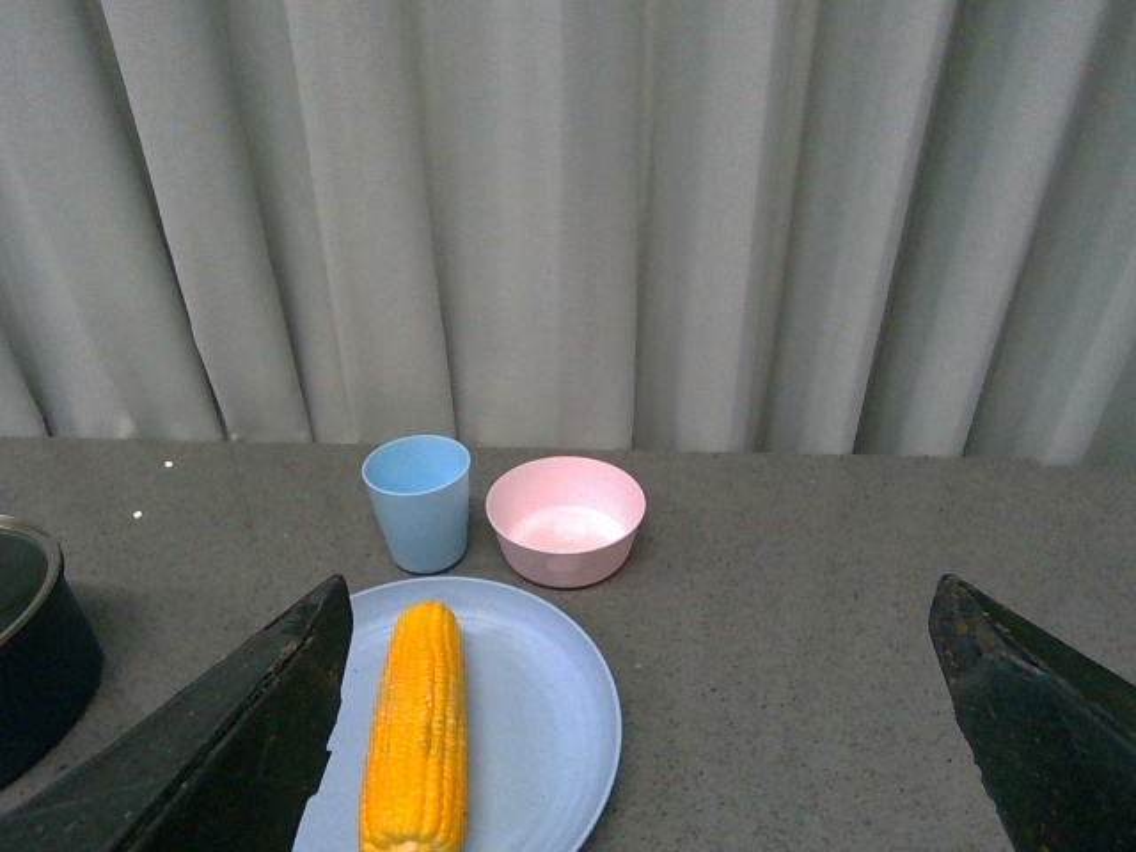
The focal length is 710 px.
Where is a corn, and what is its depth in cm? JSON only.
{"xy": [412, 803], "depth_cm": 31.8}
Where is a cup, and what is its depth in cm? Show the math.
Position in the image: (416, 474)
Opposite edges: (373, 504), (467, 504)
Apparent size = 467 - 373 = 94 px
Actual size ≈ 6.6 cm
Distance = focal length · actual size / apparent size = 710 · 6.6 / 94 = 49.9 cm
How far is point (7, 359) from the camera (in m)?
0.662
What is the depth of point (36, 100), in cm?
52.1
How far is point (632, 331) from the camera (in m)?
0.630
